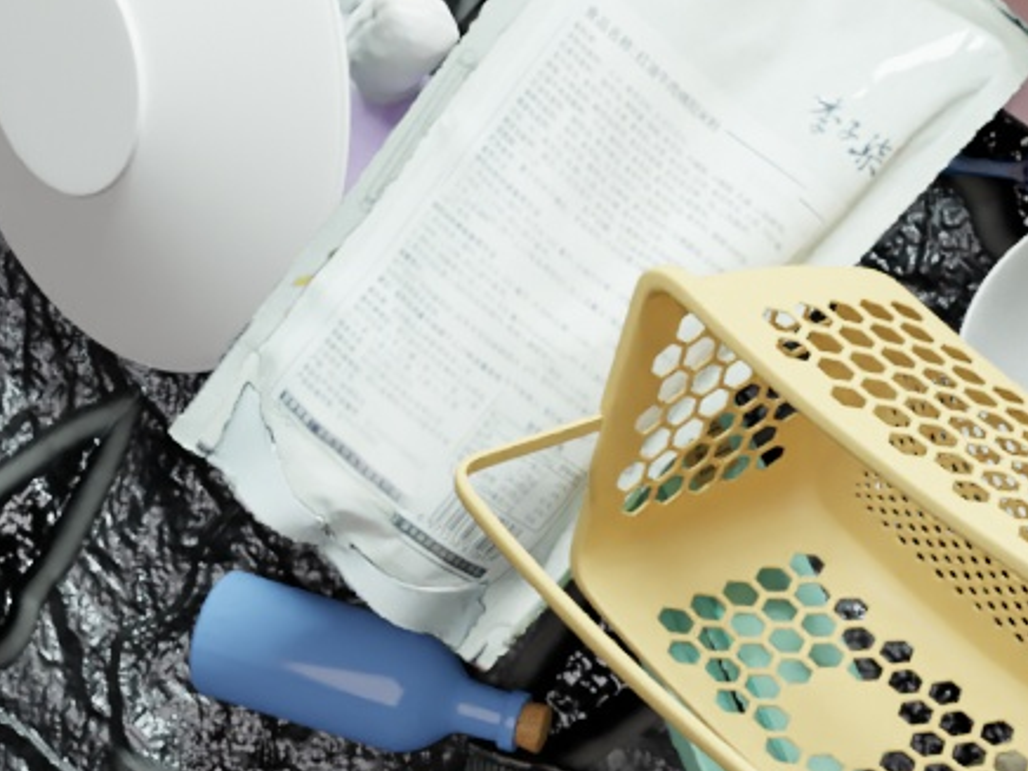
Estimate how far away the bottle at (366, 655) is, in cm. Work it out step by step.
Edge pixels: (194, 623), (546, 732)
Real span ≈ 13.4 cm
Span in pixels = √((546 - 194)² + (732 - 623)²) = 368 px
Focal length ≈ 2160 px
Distance = focal length · real span / span in pixels = 2160 · 13.4 / 368 = 78.7 cm
